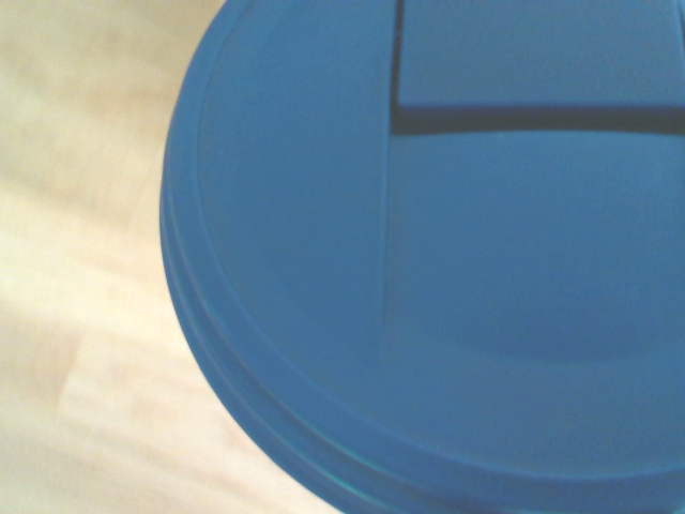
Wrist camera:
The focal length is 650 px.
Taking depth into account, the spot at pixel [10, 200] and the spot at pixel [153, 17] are 13.3 cm apart.
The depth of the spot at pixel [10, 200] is 36.4 cm.
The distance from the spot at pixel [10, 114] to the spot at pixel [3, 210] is 5.5 cm.
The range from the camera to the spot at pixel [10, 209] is 36.3 cm.
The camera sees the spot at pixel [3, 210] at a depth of 36.3 cm.
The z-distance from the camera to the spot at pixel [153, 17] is 38.3 cm.
